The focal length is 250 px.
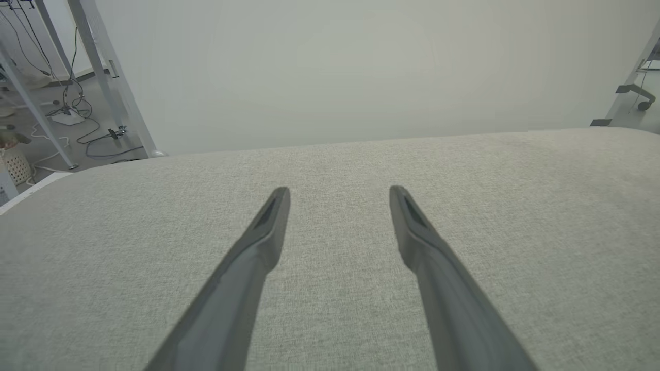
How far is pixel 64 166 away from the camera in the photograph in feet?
3.37

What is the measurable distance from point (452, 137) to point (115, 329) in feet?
1.49

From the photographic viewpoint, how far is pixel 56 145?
0.99m

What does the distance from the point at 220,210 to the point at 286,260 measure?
0.10 meters

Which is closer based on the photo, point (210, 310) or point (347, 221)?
point (210, 310)

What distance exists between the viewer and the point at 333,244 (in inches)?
8.33

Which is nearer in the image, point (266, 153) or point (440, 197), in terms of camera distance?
point (440, 197)

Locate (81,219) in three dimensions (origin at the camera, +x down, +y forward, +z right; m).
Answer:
(0.045, 0.250, -0.259)

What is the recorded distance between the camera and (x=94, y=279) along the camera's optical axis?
190 mm

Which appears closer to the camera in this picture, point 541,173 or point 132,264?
point 132,264

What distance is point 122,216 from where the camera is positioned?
9.82 inches

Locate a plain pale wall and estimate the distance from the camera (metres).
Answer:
(330,67), 0.526 metres

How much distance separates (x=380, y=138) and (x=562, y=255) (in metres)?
0.47

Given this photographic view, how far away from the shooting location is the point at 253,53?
1.645ft

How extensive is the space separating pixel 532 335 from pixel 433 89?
0.52 m

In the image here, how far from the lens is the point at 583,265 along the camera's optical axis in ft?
0.62

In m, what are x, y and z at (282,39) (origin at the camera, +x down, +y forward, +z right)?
(-0.270, 0.490, -0.094)

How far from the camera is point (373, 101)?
1.881ft
